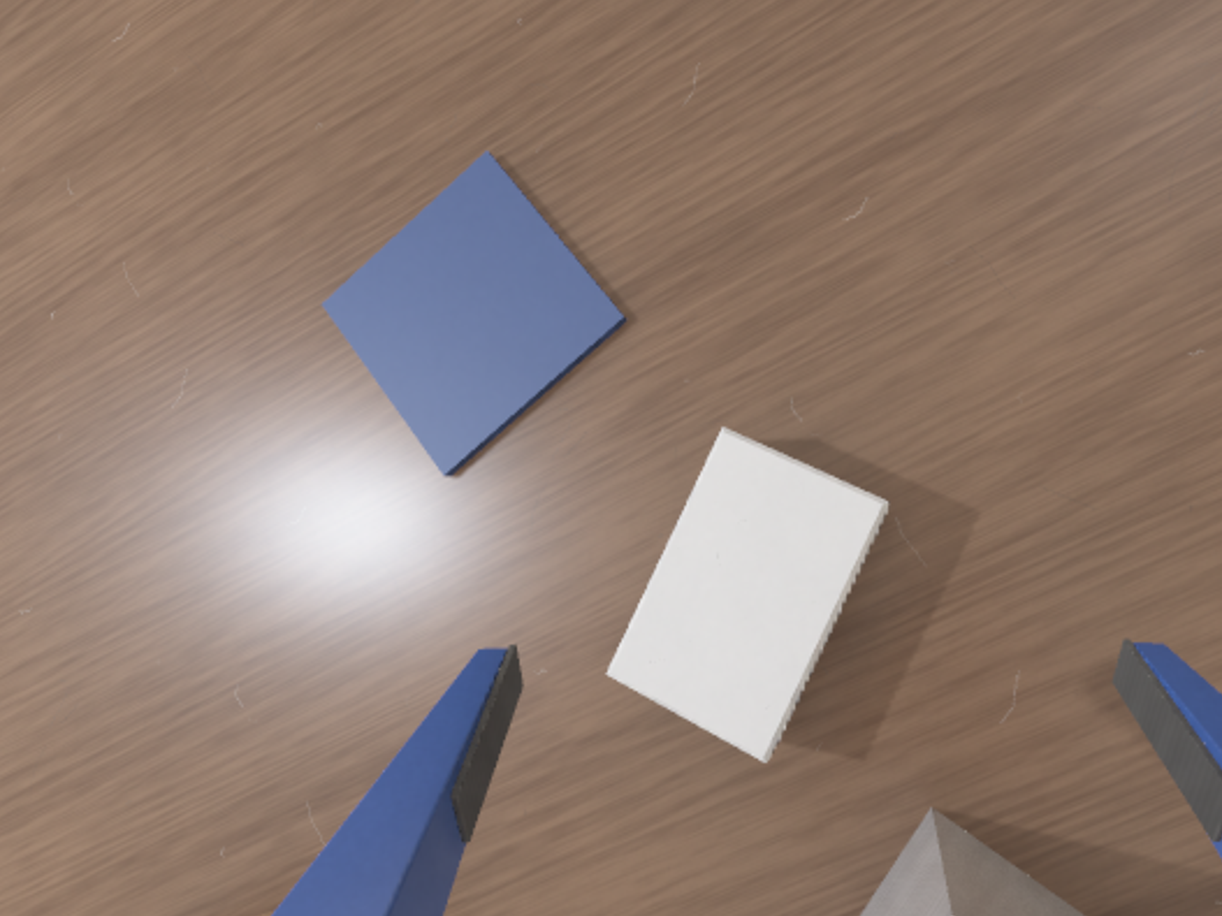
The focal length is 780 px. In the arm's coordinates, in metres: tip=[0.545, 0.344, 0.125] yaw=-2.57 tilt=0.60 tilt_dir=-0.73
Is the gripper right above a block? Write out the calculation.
Block: at (747, 592)
Spot straight below the gripper: (845, 619)
Error right in the image ≈ -0.019 m
Error up in the image ≈ 0.007 m
Image right, in the arm's axes = (cos(yaw), sin(yaw)) = (cos(-2.57), sin(-2.57)) = (-0.841, -0.541)
Image up, in the arm's axes = (-sin(yaw), cos(yaw)) = (0.541, -0.841)
Move = error right × image right + error up × image up = -0.019 × (-0.841, -0.541) + 0.007 × (0.541, -0.841) = (0.020, 0.004) m
Target = tip + move = (0.545, 0.344) + (0.020, 0.004) = (0.565, 0.348) m
Length of the move = √(0.020² + 0.004²) = 0.02040 m
Lined up (within 0.02 m)? 0.02040 ≥ 0.02, so no
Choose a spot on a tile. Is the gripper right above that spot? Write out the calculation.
Tile: at (471, 314)
Spot straight below the gripper: (845, 619)
Error right in the image ≈ -0.095 m
Error up in the image ≈ 0.080 m
Image right, in the arm's axes = (cos(yaw), sin(yaw)) = (cos(-2.57), sin(-2.57)) = (-0.841, -0.541)
Image up, in the arm's axes = (-sin(yaw), cos(yaw)) = (0.541, -0.841)
Move = error right × image right + error up × image up = -0.095 × (-0.841, -0.541) + 0.080 × (0.541, -0.841) = (0.123, -0.016) m
Target = tip + move = (0.545, 0.344) + (0.123, -0.016) = (0.668, 0.328) m
Length of the move = √(0.123² + (-0.016)²) = 0.124 m
Lined up (within 0.02 m)? 0.124 ≥ 0.02, so no
